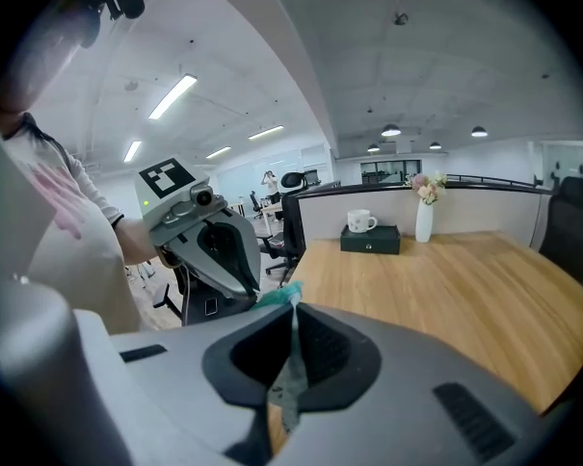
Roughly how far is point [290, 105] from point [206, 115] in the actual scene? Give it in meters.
2.478 m
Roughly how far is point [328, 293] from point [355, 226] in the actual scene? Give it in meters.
0.333 m
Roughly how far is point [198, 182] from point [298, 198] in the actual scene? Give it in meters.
0.637 m
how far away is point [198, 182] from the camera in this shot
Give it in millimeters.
152 mm
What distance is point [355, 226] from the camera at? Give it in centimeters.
60.1 cm
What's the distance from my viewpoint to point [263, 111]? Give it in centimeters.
367.1 cm
